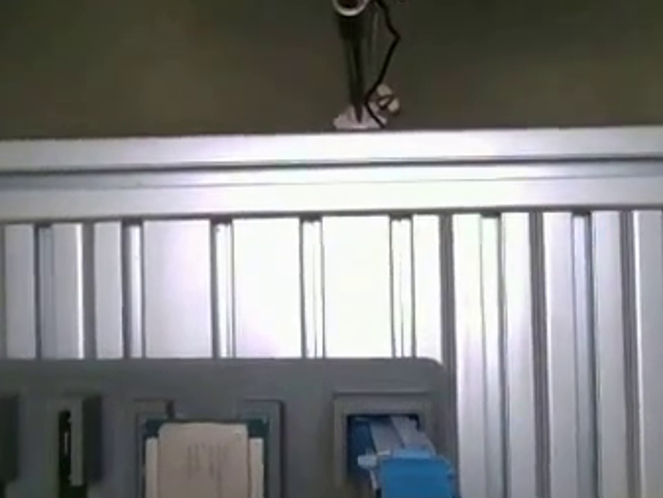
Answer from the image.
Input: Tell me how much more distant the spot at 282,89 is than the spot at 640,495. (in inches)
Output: 35.1 inches
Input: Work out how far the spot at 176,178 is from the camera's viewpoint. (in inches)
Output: 13.7 inches
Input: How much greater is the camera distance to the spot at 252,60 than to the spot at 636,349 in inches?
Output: 35.2 inches
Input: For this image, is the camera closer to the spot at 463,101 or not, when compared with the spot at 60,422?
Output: Nope
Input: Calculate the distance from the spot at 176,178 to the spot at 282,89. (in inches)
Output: 35.1 inches
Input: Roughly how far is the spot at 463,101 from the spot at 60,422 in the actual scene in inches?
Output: 38.1 inches
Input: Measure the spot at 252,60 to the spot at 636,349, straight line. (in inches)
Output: 38.8 inches
